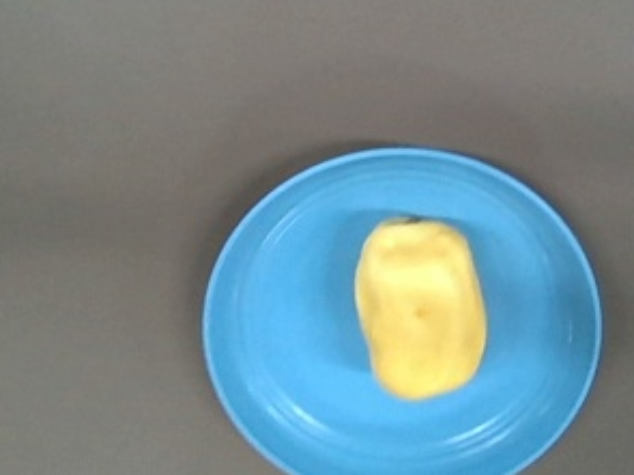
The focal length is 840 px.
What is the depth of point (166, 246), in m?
0.427
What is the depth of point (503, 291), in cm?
42.2
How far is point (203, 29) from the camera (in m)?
0.389
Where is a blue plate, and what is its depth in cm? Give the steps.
Location: (293, 379)
Endpoints: (205, 326), (600, 326)
Span in pixels = 600 − 205 = 395 px
Actual span ≈ 19.7 cm
Depth = focal length × actual span / span in pixels = 840 × 19.7 / 395 = 41.9 cm
